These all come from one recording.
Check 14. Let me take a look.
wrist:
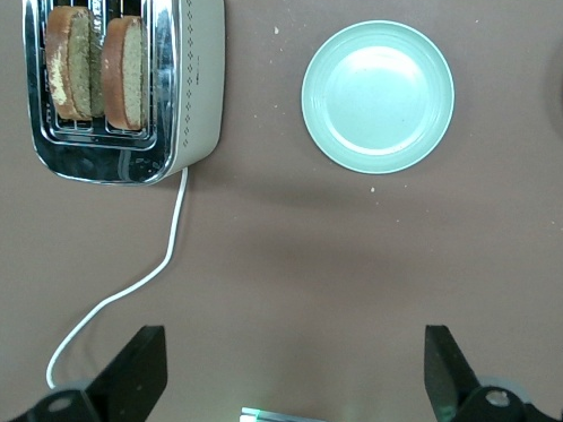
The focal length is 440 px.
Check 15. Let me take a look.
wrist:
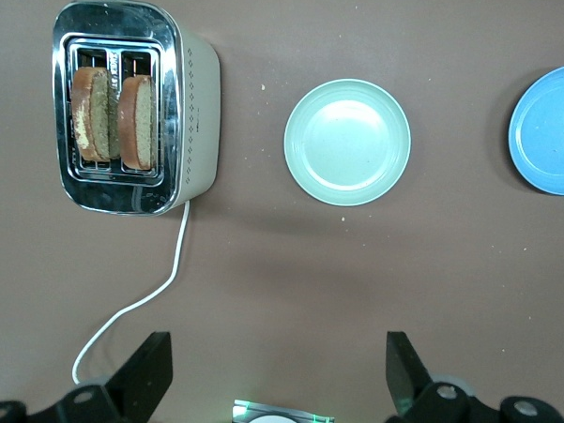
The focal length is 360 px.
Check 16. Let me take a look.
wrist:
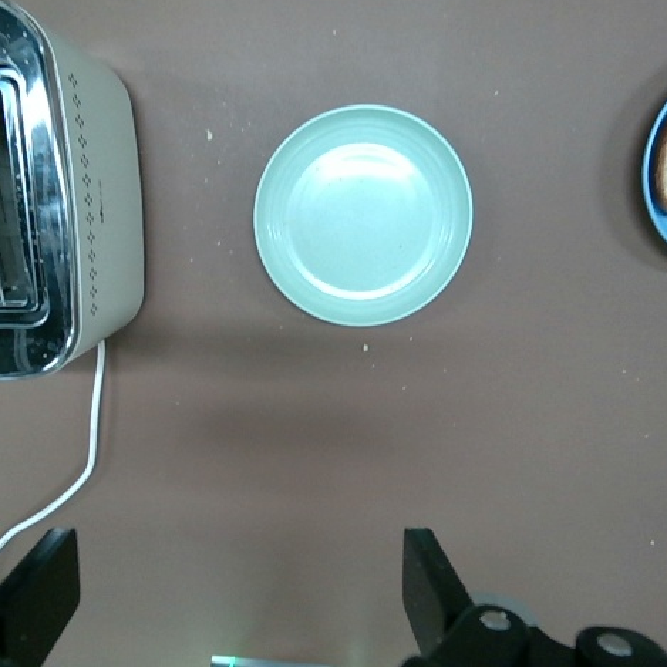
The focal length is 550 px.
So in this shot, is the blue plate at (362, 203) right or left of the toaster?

right

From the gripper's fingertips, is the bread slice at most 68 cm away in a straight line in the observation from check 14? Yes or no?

yes

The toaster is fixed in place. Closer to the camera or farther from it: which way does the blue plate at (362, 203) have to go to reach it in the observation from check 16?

closer

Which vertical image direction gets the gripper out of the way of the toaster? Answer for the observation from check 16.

down

